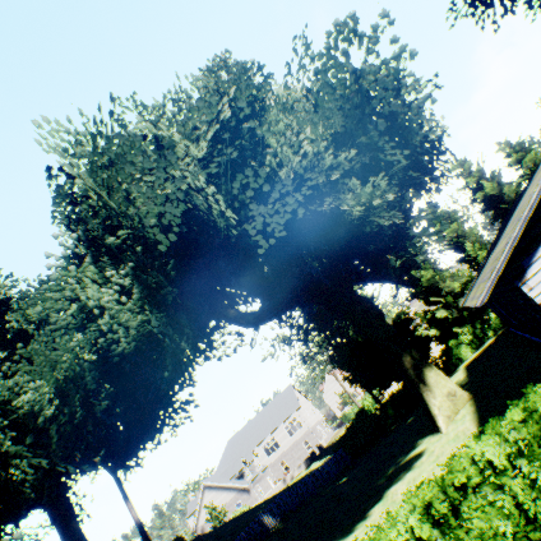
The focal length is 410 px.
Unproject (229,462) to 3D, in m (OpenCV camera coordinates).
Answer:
(-7.00, 32.48, 71.32)

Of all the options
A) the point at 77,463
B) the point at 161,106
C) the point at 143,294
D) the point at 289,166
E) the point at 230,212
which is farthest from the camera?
the point at 77,463

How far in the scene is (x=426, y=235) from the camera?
88.3 feet

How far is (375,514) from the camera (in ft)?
55.9

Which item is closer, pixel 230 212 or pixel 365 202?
pixel 230 212

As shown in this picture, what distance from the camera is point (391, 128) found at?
21835mm

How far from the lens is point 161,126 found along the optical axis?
1407 cm

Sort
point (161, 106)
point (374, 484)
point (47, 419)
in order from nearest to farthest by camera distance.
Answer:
point (161, 106), point (374, 484), point (47, 419)

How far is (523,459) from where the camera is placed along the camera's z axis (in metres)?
7.77

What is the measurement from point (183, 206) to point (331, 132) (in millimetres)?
7315

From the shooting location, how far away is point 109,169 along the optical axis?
12.5 meters

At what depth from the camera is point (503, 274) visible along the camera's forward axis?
12.2 m

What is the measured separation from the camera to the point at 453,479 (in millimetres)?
8034

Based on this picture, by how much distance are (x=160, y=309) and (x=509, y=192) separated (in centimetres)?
3418

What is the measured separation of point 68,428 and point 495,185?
4299 centimetres

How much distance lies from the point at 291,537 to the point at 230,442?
179 ft

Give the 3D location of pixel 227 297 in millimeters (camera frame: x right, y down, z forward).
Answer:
(-2343, 1431, 22705)

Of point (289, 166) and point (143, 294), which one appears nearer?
point (289, 166)

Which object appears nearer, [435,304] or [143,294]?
[143,294]

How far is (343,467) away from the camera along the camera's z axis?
119ft

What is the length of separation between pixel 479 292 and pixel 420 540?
7.42 m

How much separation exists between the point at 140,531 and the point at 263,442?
33453mm

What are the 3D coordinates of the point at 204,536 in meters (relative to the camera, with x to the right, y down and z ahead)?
(-5.84, 23.66, 37.75)
